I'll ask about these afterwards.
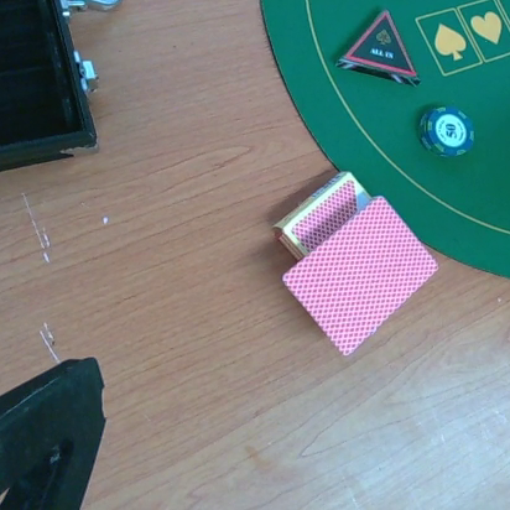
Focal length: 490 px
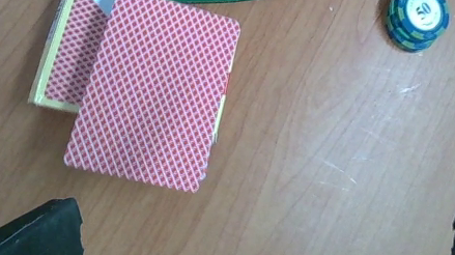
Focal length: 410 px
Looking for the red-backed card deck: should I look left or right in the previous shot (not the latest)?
right
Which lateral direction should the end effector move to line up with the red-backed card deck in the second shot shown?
left
